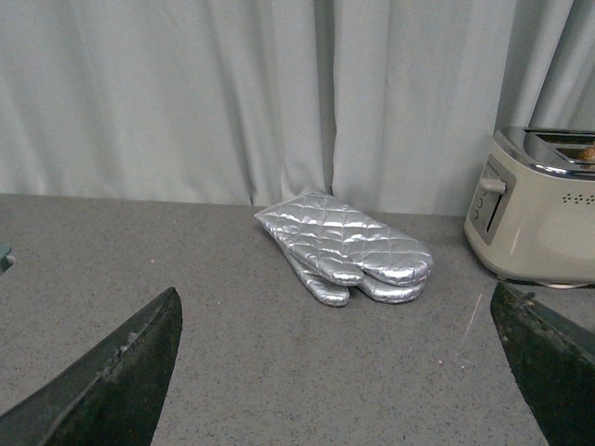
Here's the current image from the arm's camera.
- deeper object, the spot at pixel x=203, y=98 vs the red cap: Not in the image
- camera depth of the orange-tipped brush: Orange-tipped brush not visible
